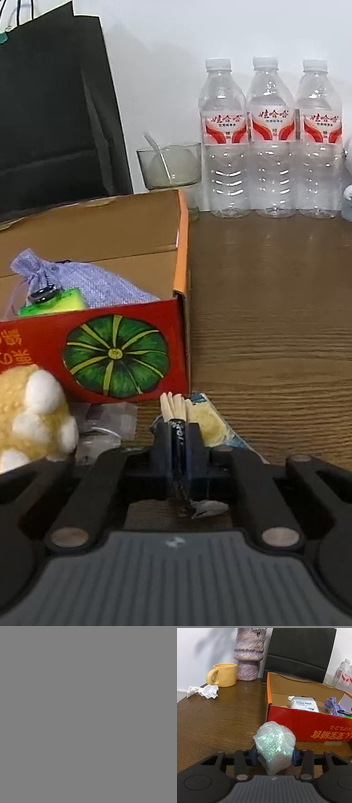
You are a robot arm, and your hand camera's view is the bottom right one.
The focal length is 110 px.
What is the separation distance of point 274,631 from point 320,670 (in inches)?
9.70

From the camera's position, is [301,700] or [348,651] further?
[348,651]

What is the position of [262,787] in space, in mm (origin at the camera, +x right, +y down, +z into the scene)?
(-2, 39, 50)

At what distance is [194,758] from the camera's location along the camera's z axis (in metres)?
0.14

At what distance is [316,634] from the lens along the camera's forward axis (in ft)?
1.01

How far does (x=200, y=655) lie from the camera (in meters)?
0.51

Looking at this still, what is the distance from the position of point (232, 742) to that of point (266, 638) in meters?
0.48

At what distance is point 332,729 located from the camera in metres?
0.18

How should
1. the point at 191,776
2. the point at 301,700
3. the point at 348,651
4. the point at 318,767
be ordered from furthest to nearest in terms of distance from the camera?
the point at 348,651 → the point at 301,700 → the point at 318,767 → the point at 191,776

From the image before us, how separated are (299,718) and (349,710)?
314mm

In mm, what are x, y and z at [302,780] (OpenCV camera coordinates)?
(22, 39, 54)

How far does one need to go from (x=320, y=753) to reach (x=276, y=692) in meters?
0.26

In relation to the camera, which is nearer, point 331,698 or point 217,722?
point 217,722

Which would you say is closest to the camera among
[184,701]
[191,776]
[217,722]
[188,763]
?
[191,776]

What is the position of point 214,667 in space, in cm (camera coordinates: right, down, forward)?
(-18.1, -17.0, 33.9)

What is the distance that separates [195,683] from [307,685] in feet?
2.25

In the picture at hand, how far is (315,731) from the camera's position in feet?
0.59

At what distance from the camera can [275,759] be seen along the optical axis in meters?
0.11

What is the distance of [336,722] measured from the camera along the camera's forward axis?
16.7 cm

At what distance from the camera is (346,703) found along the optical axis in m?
0.34

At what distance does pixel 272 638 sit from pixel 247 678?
20.1cm

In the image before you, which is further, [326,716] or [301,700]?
[301,700]

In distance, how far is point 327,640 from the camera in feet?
1.00
